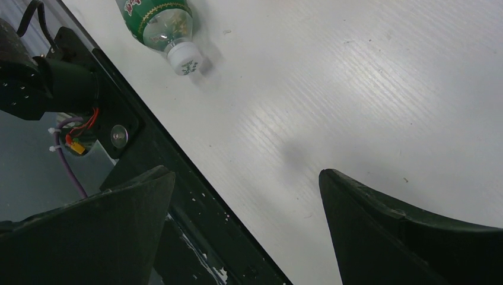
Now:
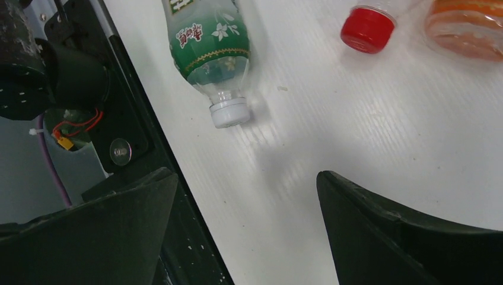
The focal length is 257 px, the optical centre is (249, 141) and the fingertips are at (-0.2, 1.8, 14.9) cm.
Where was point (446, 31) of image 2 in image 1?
out of view
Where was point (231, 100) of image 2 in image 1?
[180, 44]
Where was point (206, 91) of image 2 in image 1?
[160, 47]
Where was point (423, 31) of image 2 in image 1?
out of view
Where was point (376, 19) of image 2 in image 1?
out of view
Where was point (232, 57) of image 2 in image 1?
[170, 10]
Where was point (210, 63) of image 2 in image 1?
[154, 19]
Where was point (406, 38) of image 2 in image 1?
out of view
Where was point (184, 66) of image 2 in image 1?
[137, 30]
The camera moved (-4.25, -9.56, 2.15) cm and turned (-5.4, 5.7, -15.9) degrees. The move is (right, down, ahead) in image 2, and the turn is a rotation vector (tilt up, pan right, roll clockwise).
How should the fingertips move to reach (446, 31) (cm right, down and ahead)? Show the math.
In image 1: out of view, so can't triangulate
Depth by eye: about 15.9 cm
Right of the camera: about 12.4 cm
Down from the camera: about -6.9 cm
From the fingertips = (right, down, depth) - fingertips = (12.4, -6.9, 15.9) - (-0.2, 1.8, 14.9) = (12.6, -8.7, 1.0) cm
Would closing now pinch that exact spot? no
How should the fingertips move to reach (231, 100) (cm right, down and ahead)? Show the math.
In image 1: (180, 44)
Lens distortion: small
Corrected for the turn = (180, 44) rotated by (5.4, -5.7, 15.9) degrees = (184, -8)
Disparity in y = -8 - 100 = -108 px
Pixels from centre = -8 - 141 = -149 px
Depth = (focal length * move down - pixels from centre * move ahead) / disparity = (257 * (-9.56) - (-149) * 2.15) / (-108) = (-2456.92 - (-320.35)) / (-108) = -2136.57 / (-108) = 19.8 cm
Right of the camera = (x - centre x) * depth / focal length = (231 - 249) * 19.8 / 257 = -1.4 cm
Down from the camera = (y - centre y) * depth / focal length = (100 - 141) * 19.8 / 257 = -3.2 cm
From the fingertips = (right, down, depth) - fingertips = (-1.4, -3.2, 19.8) - (-0.2, 1.8, 14.9) = (-1.2, -5.0, 4.9) cm
Would closing now pinch that exact spot? no
